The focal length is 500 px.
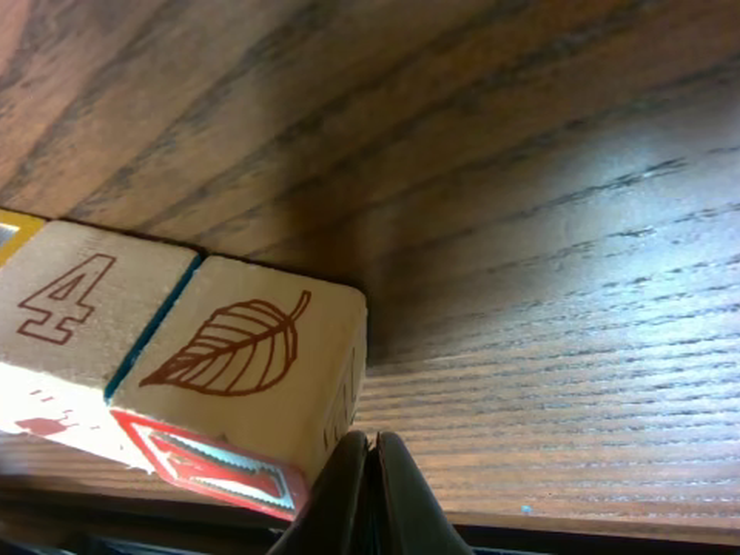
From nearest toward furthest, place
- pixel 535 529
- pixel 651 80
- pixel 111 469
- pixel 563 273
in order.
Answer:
pixel 651 80 < pixel 563 273 < pixel 535 529 < pixel 111 469

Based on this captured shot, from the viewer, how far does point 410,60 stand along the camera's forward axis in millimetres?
54

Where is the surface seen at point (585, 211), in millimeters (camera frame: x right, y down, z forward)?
(27, -8, 62)

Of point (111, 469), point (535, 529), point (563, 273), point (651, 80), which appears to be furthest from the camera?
point (111, 469)

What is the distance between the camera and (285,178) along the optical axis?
7.1 centimetres

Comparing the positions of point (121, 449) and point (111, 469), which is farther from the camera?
point (111, 469)

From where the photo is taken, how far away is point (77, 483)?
26.6 cm

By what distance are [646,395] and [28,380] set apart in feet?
0.327

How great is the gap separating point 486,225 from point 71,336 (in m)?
0.064

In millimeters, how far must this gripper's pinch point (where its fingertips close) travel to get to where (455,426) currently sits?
26

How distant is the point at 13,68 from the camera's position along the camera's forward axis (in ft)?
0.226

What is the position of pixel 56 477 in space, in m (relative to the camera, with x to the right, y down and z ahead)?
(-0.170, 0.108, 0.269)

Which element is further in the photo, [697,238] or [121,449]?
[121,449]

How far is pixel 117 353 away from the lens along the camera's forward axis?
74 mm

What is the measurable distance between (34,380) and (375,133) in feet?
0.199

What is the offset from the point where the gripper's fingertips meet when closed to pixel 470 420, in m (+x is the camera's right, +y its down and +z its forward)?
(0.022, -0.004, 0.013)

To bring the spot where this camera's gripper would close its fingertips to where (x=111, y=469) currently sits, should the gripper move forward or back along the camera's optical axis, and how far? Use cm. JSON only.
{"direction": "forward", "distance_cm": 12.9}

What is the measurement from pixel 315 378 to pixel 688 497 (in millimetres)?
91

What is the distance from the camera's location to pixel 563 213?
0.208ft

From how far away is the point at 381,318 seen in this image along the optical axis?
0.293ft

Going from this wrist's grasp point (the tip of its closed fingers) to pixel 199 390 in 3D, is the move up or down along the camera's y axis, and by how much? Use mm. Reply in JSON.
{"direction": "up", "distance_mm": 18}

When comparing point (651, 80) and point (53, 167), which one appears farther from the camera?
point (53, 167)

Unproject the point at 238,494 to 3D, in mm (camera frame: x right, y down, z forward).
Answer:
(-21, 35, 81)

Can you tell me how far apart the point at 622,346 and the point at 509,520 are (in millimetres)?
89

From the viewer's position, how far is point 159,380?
7.3cm

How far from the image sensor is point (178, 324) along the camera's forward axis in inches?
3.08

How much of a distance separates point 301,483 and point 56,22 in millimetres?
68
